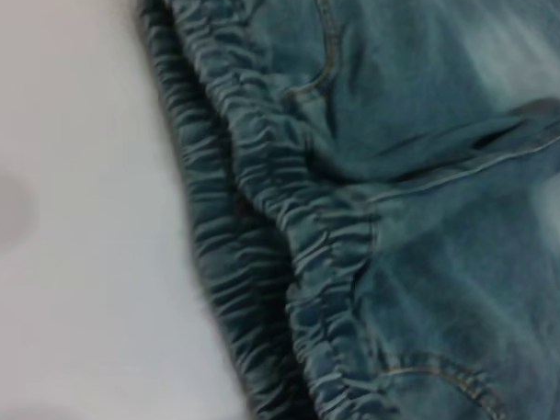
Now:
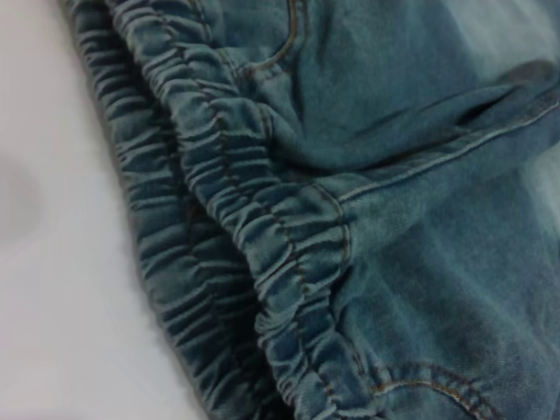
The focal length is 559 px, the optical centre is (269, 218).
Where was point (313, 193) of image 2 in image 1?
[344, 194]
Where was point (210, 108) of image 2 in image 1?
[260, 122]
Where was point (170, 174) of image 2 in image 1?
[223, 175]
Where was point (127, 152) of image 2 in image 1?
[190, 154]
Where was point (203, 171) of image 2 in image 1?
[251, 173]
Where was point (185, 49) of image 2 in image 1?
[240, 73]
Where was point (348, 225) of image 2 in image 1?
[374, 222]
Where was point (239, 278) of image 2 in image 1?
[277, 264]
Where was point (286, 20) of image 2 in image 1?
[323, 53]
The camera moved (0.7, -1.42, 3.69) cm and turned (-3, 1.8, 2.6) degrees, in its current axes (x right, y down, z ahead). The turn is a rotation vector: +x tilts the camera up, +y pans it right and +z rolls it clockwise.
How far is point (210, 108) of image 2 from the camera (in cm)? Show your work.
In image 1: (260, 122)
Lens distortion: small
With the camera's turn undone = (260, 122) rotated by (3, -1.8, -2.6) degrees = (237, 92)
Parallax in x = 237 - 210 = 27 px
Pixels from centre = 237 - 269 = -32 px
Depth = (focal length · move right - pixels from centre · move ahead) / parallax = (559 · 0.7 - (-32) · 3.69) / 27 = (391.3 - (-118.08)) / 27 = 509.38 / 27 = 18.9 cm
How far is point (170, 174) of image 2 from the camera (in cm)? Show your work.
In image 1: (223, 175)
Lens distortion: small
With the camera's turn undone = (223, 175) rotated by (3, -1.8, -2.6) degrees = (202, 148)
Parallax in x = 202 - 170 = 32 px
Pixels from centre = 202 - 269 = -67 px
Depth = (focal length · move right - pixels from centre · move ahead) / parallax = (559 · 0.7 - (-67) · 3.69) / 32 = (391.3 - (-247.23)) / 32 = 638.53 / 32 = 20.0 cm
